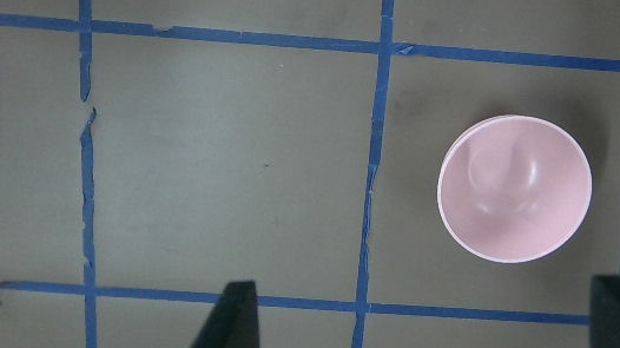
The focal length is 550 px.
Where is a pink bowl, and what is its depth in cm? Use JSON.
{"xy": [514, 185], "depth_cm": 47.1}
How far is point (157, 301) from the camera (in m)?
0.491
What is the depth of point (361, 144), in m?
0.466
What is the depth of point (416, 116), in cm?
46.2
